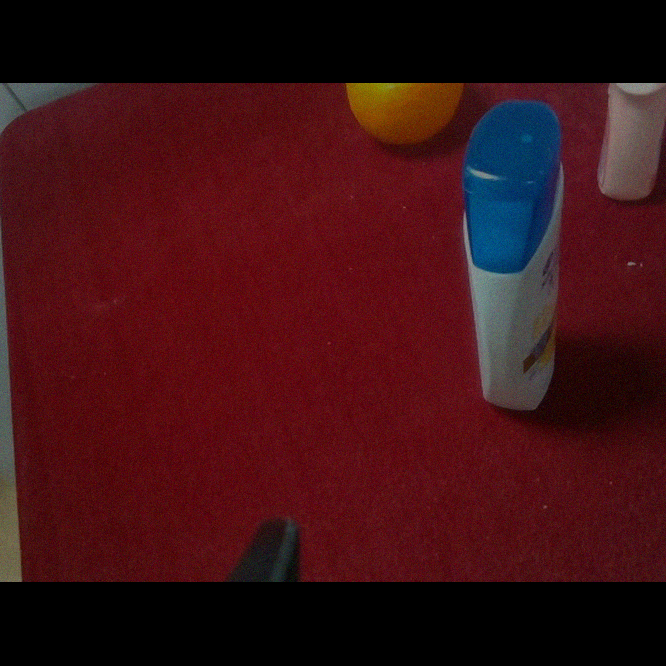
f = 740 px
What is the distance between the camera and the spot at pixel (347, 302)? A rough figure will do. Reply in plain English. About 0.42 m from the camera.
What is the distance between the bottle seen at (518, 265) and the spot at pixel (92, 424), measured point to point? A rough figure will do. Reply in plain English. About 0.26 m.
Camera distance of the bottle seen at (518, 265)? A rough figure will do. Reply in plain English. 0.27 m from the camera.
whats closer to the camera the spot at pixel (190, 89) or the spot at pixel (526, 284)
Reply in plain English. Closer: the spot at pixel (526, 284)
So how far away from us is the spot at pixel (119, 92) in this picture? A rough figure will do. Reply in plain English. Close to 0.57 m.
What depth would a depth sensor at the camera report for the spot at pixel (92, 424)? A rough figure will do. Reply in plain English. The camera is 0.41 m from the spot at pixel (92, 424).
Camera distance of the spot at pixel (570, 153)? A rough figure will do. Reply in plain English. It's about 0.44 m away.
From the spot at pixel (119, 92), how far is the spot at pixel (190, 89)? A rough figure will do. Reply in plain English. Close to 0.06 m.
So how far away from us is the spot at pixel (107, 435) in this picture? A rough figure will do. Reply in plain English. 0.41 m, roughly.
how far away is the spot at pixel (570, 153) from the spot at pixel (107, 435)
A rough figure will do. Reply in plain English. Around 0.31 m.
